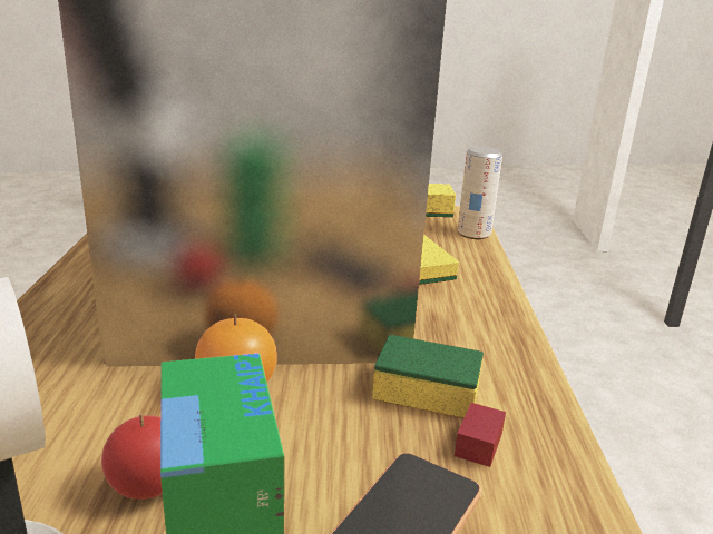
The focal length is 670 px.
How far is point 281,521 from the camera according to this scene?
346mm

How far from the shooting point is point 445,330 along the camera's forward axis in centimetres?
76.3

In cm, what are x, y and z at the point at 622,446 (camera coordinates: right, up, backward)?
(61.8, -41.8, -155.7)

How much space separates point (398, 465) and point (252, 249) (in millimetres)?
237

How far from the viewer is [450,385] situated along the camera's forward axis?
60.6cm

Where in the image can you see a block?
[479, 434]

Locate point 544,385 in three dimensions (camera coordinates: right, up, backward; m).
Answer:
(0.188, -0.119, -0.672)

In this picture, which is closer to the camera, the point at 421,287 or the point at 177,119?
the point at 177,119

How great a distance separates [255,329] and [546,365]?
31.1 centimetres

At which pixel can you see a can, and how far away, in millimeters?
(479, 191), 993 millimeters

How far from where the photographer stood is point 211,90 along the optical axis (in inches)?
22.23

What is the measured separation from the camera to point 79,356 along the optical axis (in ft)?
2.226

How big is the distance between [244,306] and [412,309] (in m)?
0.167

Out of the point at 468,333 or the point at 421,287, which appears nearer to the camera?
the point at 468,333

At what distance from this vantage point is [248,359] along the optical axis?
40.5cm

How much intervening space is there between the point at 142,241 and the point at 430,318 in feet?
1.127

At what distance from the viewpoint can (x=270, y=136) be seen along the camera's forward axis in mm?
586

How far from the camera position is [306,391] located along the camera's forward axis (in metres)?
0.643

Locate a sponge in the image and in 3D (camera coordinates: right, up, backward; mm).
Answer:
[427, 375], at (64, -99, -608)

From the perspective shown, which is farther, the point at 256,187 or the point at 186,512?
the point at 256,187
